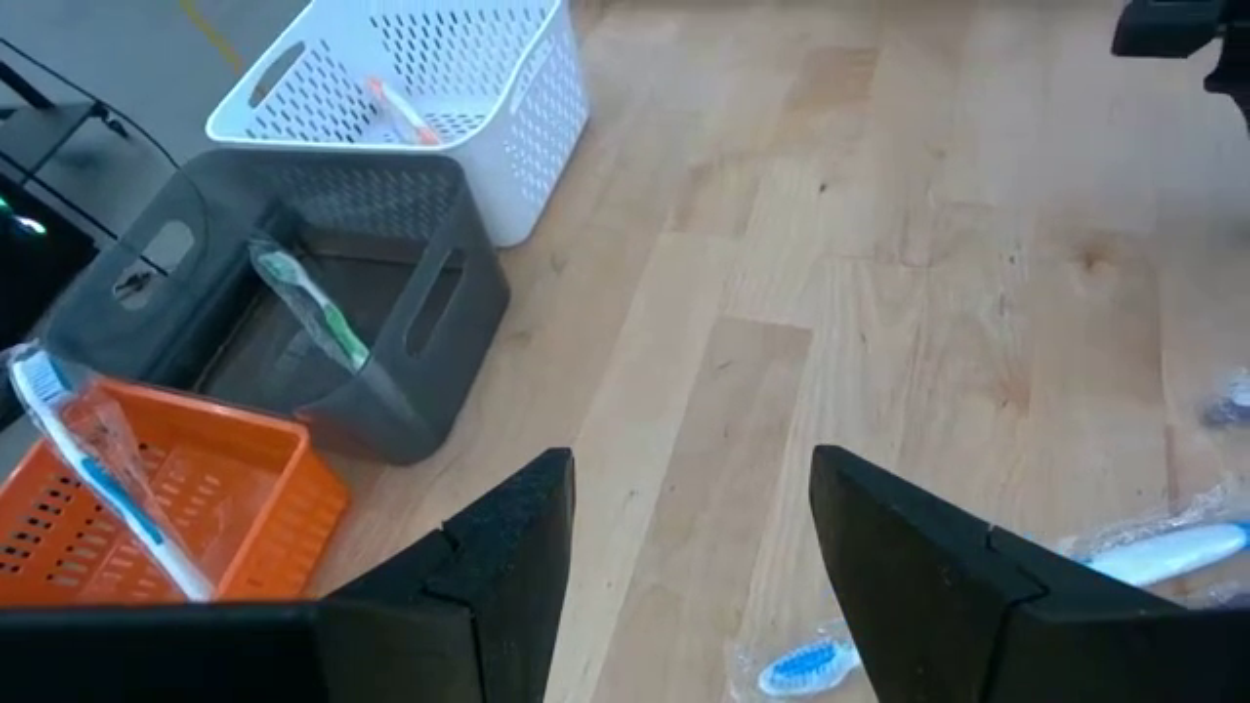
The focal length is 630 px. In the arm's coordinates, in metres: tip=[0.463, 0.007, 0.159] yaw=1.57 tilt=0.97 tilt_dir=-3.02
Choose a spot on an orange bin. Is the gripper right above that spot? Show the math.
Orange bin: pixel (295, 496)
Spot straight below the gripper: (737, 646)
Offset right in the picture ≈ -0.179 m
Offset up in the picture ≈ 0.058 m
Picture right, in the arm's axes = (cos(yaw), sin(yaw)) = (cos(1.57), sin(1.57)) = (0.001, 1.000)
Picture up, in the arm's axes = (-sin(yaw), cos(yaw)) = (-1.000, 0.001)
Move = offset right × picture right + offset up × picture up = -0.179 × (0.001, 1.000) + 0.058 × (-1.000, 0.001) = (-0.058, -0.179) m
Goal = tip + move = (0.463, 0.007) + (-0.058, -0.179) = (0.405, -0.172) m
Distance to move = √((-0.058)² + (-0.179)²) = 0.188 m
Lined up (within 0.02 m)? 0.188 ≥ 0.02, so no
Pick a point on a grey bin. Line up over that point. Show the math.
Grey bin: pixel (420, 372)
Spot straight below the gripper: (737, 646)
Offset right in the picture ≈ -0.128 m
Offset up in the picture ≈ 0.111 m
Picture right, in the arm's axes = (cos(yaw), sin(yaw)) = (cos(1.57), sin(1.57)) = (0.001, 1.000)
Picture up, in the arm's axes = (-sin(yaw), cos(yaw)) = (-1.000, 0.001)
Move = offset right × picture right + offset up × picture up = -0.128 × (0.001, 1.000) + 0.111 × (-1.000, 0.001) = (-0.111, -0.128) m
Goal = tip + move = (0.463, 0.007) + (-0.111, -0.128) = (0.352, -0.121) m
Distance to move = √((-0.111)² + (-0.128)²) = 0.169 m
Lined up before moving (within 0.02 m)? 0.169 ≥ 0.02, so no
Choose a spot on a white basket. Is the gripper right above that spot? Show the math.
White basket: pixel (530, 88)
Spot straight below the gripper: (737, 646)
Offset right in the picture ≈ -0.079 m
Offset up in the picture ≈ 0.263 m
Picture right, in the arm's axes = (cos(yaw), sin(yaw)) = (cos(1.57), sin(1.57)) = (0.001, 1.000)
Picture up, in the arm's axes = (-sin(yaw), cos(yaw)) = (-1.000, 0.001)
Move = offset right × picture right + offset up × picture up = -0.079 × (0.001, 1.000) + 0.263 × (-1.000, 0.001) = (-0.263, -0.079) m
Goal = tip + move = (0.463, 0.007) + (-0.263, -0.079) = (0.200, -0.072) m
Distance to move = √((-0.263)² + (-0.079)²) = 0.275 m
Lined up (within 0.02 m)? 0.275 ≥ 0.02, so no
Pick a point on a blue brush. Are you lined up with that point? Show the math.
Blue brush: pixel (88, 479)
Spot straight below the gripper: (737, 646)
Offset right in the picture ≈ -0.287 m
Offset up in the picture ≈ 0.073 m
Picture right, in the arm's axes = (cos(yaw), sin(yaw)) = (cos(1.57), sin(1.57)) = (0.001, 1.000)
Picture up, in the arm's axes = (-sin(yaw), cos(yaw)) = (-1.000, 0.001)
Move = offset right × picture right + offset up × picture up = -0.287 × (0.001, 1.000) + 0.073 × (-1.000, 0.001) = (-0.073, -0.287) m
Goal = tip + move = (0.463, 0.007) + (-0.073, -0.287) = (0.390, -0.280) m
Distance to move = √((-0.073)² + (-0.287)²) = 0.296 m
Lined up (within 0.02 m)? 0.296 ≥ 0.02, so no
